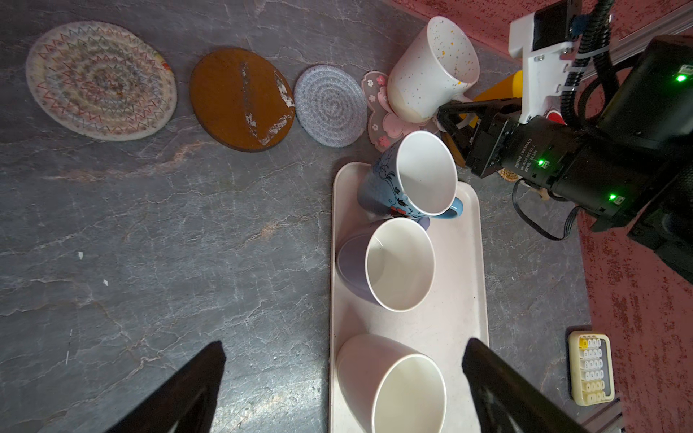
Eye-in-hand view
Pointing the TCP at the pale spiral coaster at column 99, row 78 means moving it in the image up.
The plain white cup at column 434, row 73 lies roughly 11.7 inches from the fingertips.
The horizontal offset in the image from the tool tip to the pale spiral coaster at column 99, row 78 is 8.8 inches to the left.
The tray at column 436, row 328 lies to the gripper's right.
